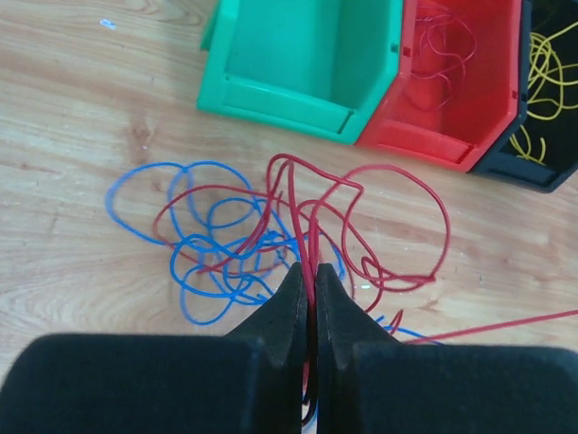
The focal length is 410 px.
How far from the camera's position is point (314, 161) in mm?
333

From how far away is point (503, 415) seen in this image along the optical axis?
0.095 ft

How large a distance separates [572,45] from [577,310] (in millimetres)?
298

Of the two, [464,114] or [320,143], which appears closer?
[320,143]

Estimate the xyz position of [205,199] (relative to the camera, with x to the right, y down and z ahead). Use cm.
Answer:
(-5.9, -1.3, 29.8)

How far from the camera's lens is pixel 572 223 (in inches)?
18.22

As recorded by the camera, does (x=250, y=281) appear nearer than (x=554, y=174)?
Yes

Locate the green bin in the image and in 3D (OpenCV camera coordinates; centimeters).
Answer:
[285, 105], at (-0.2, -7.6, 28.0)

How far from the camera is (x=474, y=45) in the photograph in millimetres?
356

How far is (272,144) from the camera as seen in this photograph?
32.0 cm

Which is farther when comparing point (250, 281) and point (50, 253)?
point (250, 281)

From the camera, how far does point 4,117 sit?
0.832 ft

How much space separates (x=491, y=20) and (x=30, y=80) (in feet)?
1.169

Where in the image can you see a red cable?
(569, 314)

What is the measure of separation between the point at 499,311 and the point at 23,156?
429mm

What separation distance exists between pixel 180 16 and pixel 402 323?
1.001 feet

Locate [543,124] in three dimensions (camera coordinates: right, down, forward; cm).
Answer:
(26.6, -9.7, 40.8)

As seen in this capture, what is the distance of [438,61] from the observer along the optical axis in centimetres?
38.6

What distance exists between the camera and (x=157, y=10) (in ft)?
0.954
